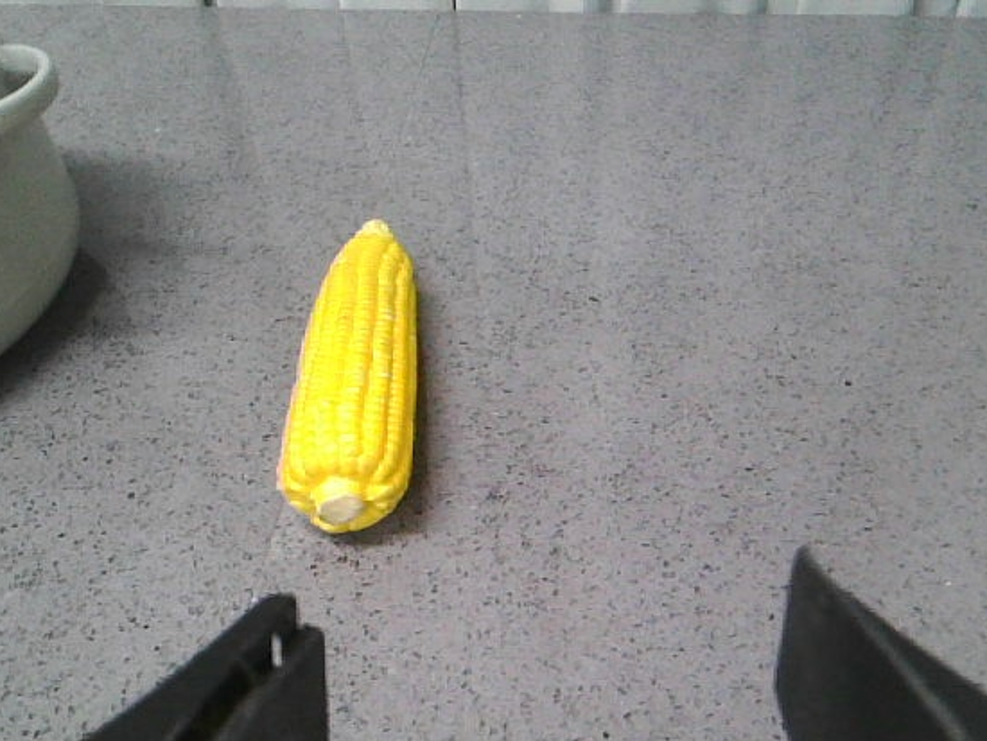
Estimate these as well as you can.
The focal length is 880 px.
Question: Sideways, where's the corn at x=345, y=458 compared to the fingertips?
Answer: 6.9 cm to the left.

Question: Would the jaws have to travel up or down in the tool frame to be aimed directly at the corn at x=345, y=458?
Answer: Down.

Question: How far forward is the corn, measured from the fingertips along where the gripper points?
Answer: 18.6 cm.

